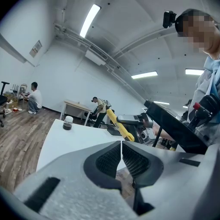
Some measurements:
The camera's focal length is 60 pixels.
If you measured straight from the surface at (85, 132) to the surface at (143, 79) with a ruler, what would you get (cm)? 438.0 cm
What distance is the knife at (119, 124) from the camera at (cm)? 21.2 cm
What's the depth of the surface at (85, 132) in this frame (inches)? 22.7 in
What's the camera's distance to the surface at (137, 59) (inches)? 92.2 in
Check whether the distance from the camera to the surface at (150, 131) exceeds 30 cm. nope
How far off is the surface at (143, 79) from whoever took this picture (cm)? 356.0 cm
